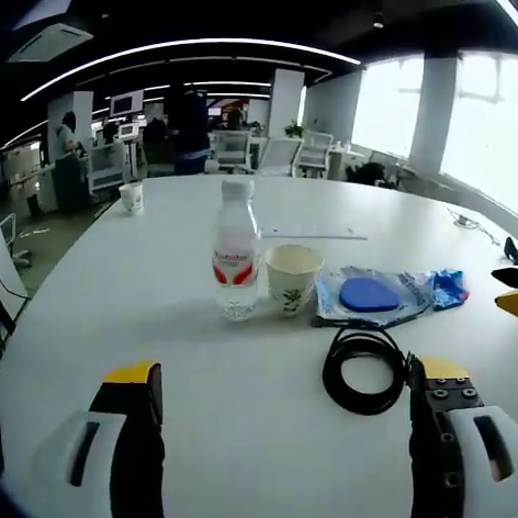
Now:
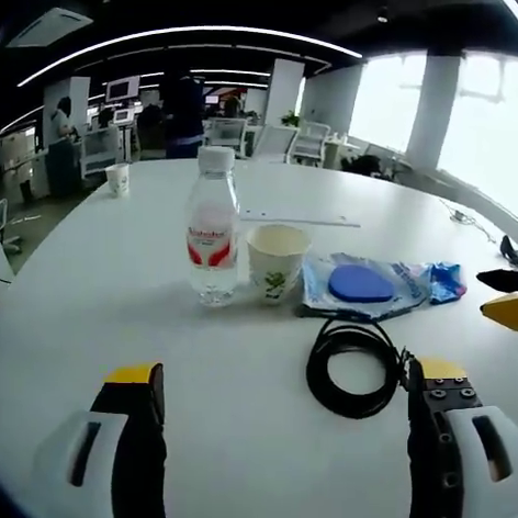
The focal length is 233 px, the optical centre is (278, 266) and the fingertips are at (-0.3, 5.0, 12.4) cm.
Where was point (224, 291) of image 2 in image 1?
[246, 306]
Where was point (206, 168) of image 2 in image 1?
[228, 197]
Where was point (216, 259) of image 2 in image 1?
[240, 278]
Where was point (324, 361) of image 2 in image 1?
[338, 366]
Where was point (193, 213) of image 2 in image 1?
[217, 237]
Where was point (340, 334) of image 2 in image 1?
[352, 341]
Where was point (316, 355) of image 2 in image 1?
[331, 359]
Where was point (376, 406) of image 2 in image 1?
[385, 404]
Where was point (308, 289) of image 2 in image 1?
[322, 302]
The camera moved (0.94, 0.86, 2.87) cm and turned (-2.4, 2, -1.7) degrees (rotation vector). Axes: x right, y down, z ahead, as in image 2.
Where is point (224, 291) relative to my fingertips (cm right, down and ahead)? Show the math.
Match in image 1: (246, 306)
Lens distortion: small
Without the rotation = (246, 306) rotated by (2.4, -2, 1.7) degrees = (237, 295)
Shift in x = 237 - 224 = 13 px
Pixels from centre = 237 - 278 = -41 px
Depth = (focal length × move right - pixels from centre × move ahead) / shift = (233 × 0.94 - (-41) × 2.87) / 13 = (219.02 - (-117.67)) / 13 = 336.69 / 13 = 25.9 cm
Right of the camera ≈ -6.2 cm
Down from the camera ≈ 2.9 cm
Offset = (right, down, depth) - fingertips = (-6.2, 2.9, 25.9) - (-0.3, 5.0, 12.4) = (-5.9, -2.1, 13.5) cm
Between the fingers? no
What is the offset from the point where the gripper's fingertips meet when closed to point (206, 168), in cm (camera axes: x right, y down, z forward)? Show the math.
Match in image 1: (228, 197)
Lens distortion: too large to triangulate
Estimated depth ≈ 18.3 cm
Right of the camera ≈ -6.2 cm
Down from the camera ≈ -8.5 cm
Offset = (right, down, depth) - fingertips = (-6.2, -8.5, 18.3) - (-0.3, 5.0, 12.4) = (-5.9, -13.5, 5.9) cm
Between the fingers? no
